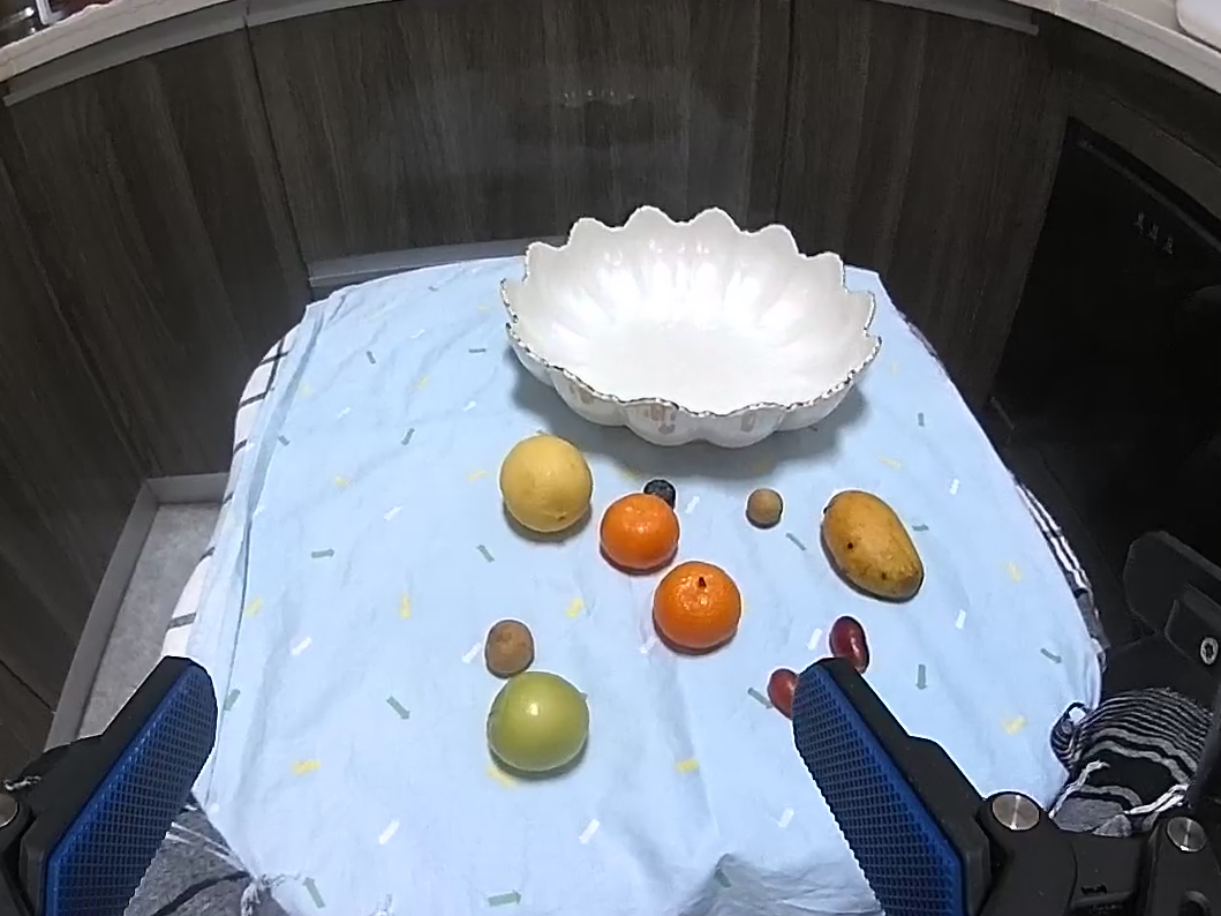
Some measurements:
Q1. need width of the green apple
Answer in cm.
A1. around 4.5 cm

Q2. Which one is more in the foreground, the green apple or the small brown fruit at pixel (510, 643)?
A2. the green apple

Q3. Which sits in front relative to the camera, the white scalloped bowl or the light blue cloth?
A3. the light blue cloth

